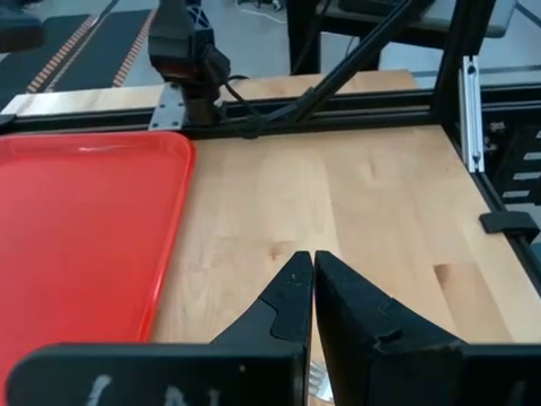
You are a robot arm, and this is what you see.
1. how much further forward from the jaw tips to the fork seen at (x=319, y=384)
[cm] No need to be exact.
~14cm.
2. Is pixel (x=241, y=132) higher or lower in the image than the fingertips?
Higher.
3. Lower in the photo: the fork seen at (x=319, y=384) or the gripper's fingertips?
The fork seen at (x=319, y=384).
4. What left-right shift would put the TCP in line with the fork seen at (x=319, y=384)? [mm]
24mm right.
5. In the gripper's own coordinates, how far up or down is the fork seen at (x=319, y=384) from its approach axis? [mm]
191mm down.
